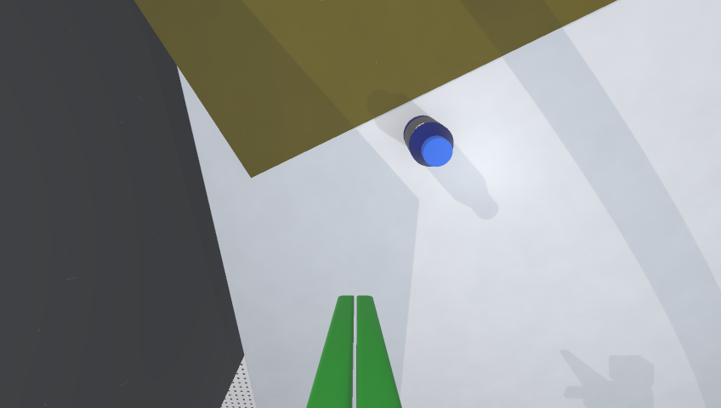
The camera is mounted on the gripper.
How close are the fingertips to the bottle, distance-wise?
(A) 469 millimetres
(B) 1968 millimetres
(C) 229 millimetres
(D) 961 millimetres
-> (C) 229 millimetres
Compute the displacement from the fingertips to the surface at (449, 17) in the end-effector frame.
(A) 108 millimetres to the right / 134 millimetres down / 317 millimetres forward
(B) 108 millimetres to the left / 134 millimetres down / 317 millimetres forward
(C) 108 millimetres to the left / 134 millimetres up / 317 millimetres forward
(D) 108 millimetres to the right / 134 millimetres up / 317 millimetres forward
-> (D) 108 millimetres to the right / 134 millimetres up / 317 millimetres forward
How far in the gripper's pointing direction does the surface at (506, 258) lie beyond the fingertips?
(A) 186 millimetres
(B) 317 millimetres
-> (B) 317 millimetres
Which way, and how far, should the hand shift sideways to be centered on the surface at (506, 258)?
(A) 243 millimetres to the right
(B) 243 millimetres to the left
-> (A) 243 millimetres to the right
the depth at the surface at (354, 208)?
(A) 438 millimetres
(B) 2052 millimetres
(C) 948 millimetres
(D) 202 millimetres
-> (A) 438 millimetres
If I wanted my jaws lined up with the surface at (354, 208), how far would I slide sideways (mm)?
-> 5 millimetres to the left
